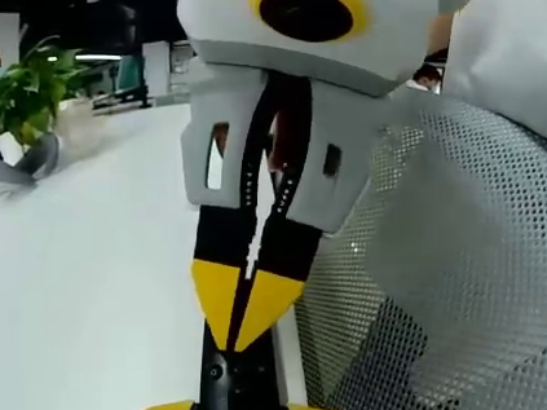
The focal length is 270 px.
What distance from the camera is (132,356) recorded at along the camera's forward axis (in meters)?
0.125

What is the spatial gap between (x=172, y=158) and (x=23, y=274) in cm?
31.8

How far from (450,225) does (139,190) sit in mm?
341

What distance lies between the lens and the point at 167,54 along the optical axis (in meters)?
4.902

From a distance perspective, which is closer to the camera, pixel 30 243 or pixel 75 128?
pixel 30 243

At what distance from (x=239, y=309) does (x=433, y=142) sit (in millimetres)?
166

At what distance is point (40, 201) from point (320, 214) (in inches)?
17.13

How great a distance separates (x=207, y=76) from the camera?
94mm

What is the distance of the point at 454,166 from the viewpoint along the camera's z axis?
14.7 centimetres

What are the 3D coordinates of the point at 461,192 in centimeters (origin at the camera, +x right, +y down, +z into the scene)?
(11.3, -1.5, 13.8)

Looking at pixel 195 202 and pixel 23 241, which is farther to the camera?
pixel 23 241

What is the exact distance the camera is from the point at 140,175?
0.381 metres

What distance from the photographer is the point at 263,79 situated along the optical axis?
9.5cm

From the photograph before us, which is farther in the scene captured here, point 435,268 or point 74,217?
point 74,217

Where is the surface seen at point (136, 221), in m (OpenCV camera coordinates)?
(-0.141, 0.012, 0.259)

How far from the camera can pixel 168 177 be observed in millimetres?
368

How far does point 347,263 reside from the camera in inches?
7.46

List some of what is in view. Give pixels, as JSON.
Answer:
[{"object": "white table", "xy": [12, 362]}]
